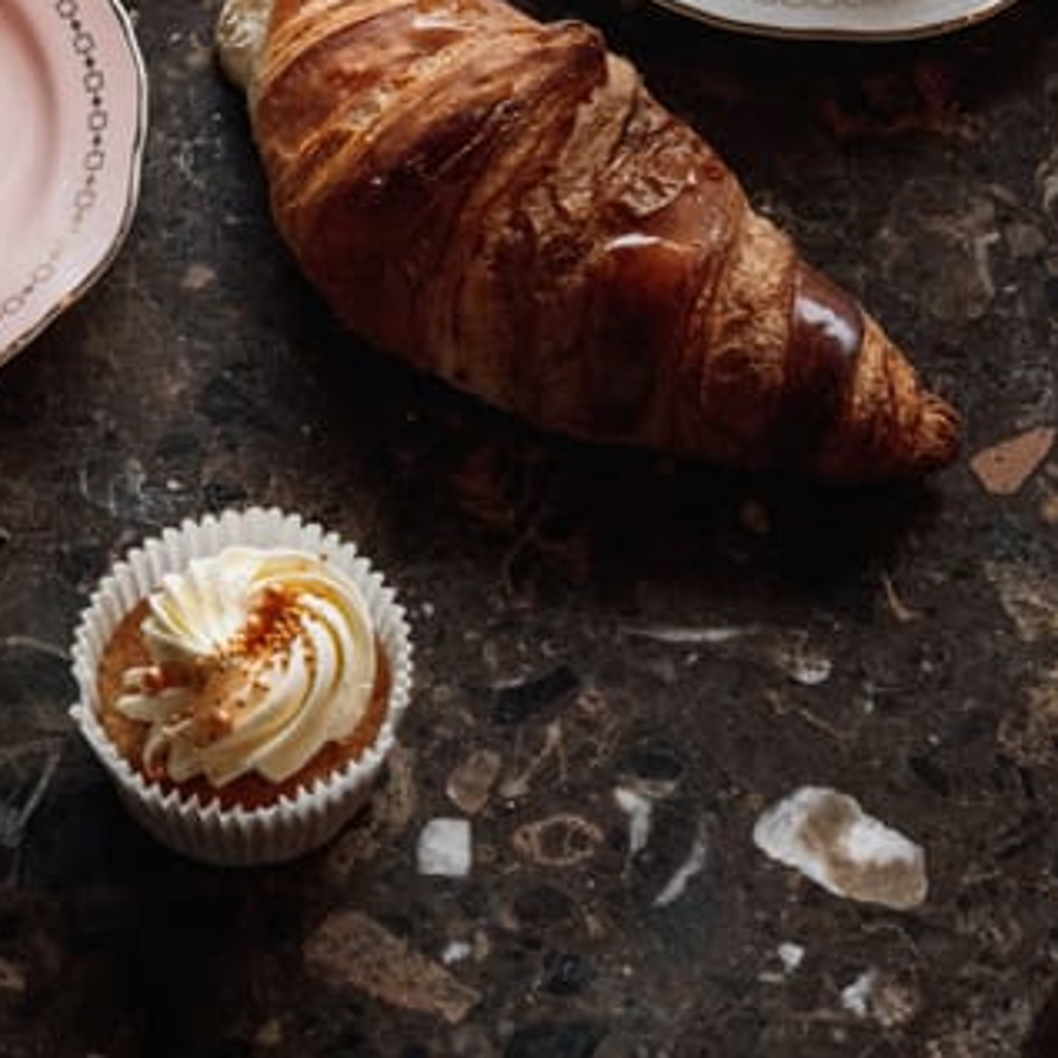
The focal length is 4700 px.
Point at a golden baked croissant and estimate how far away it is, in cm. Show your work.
Location: (552, 231)
Edges: (225, 11), (912, 472)
Size in pixels = √((912 − 225)² + (472 − 11)²) = 827 px
Physical size ≈ 15.3 cm
Distance = focal length × physical size / size in pixels = 4700 × 15.3 / 827 = 87.0 cm
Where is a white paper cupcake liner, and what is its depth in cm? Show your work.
Location: (195, 802)
Edges: (225, 515), (251, 866)
Size in pixels = √((251 − 225)² + (866 − 515)²) = 352 px
Physical size ≈ 6.2 cm
Distance = focal length × physical size / size in pixels = 4700 × 6.2 / 352 = 82.8 cm
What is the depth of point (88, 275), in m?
0.88
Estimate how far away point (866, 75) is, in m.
0.92
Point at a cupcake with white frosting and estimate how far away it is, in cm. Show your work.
Location: (241, 685)
Edges: (225, 862), (261, 508)
Size in pixels = √((261 − 225)² + (862 − 508)²) = 356 px
Physical size ≈ 6.2 cm
Distance = focal length × physical size / size in pixels = 4700 × 6.2 / 356 = 81.9 cm
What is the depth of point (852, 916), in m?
0.83
